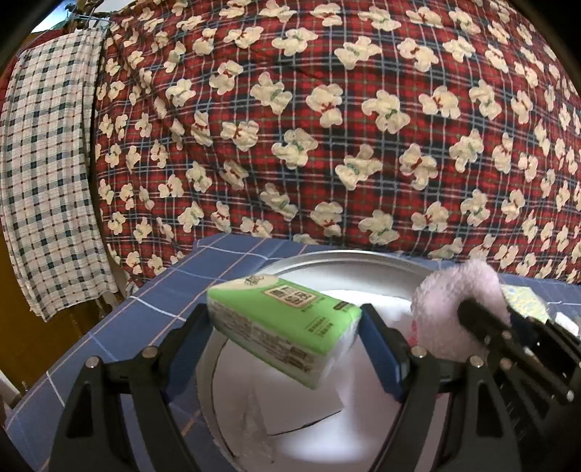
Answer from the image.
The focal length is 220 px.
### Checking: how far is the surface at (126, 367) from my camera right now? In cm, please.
Roughly 6.0 centimeters.

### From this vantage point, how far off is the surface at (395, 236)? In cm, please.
Somewhere near 36.9 centimeters.

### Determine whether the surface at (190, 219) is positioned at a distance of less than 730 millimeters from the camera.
Yes

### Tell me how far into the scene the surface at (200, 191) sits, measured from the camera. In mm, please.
Close to 476 millimeters.

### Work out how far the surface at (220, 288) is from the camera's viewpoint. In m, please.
Looks like 0.105 meters.

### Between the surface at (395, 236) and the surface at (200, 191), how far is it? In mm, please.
About 424 millimeters apart.

